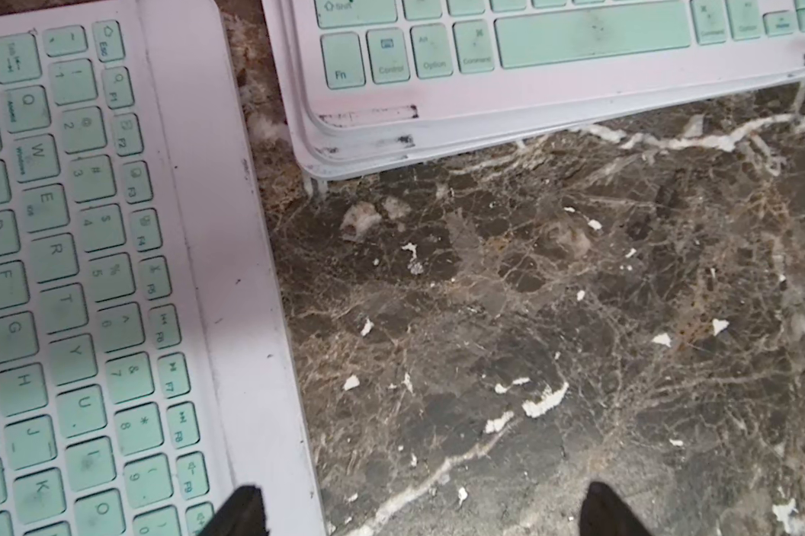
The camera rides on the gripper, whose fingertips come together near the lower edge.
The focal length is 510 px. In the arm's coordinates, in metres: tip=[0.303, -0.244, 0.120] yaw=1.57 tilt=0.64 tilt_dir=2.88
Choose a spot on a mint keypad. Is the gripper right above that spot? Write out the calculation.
Mint keypad: pixel (17, 293)
Where the gripper would land: (369, 403)
Gap right in the picture ~ -0.122 m
Gap up in the picture ~ 0.040 m
Picture right, in the arm's axes = (cos(yaw), sin(yaw)) = (cos(1.57), sin(1.57)) = (0.001, 1.000)
Picture up, in the arm's axes = (-sin(yaw), cos(yaw)) = (-1.000, 0.001)
Move = gap right * picture right + gap up * picture up = -0.122 * (0.001, 1.000) + 0.040 * (-1.000, 0.001) = (-0.040, -0.122) m
Target = tip + move = (0.303, -0.244) + (-0.040, -0.122) = (0.263, -0.366) m
Length of the move = sqrt((-0.040)**2 + (-0.122)**2) = 0.128 m
Lined up (within 0.02 m)? 0.128 >= 0.02, so no
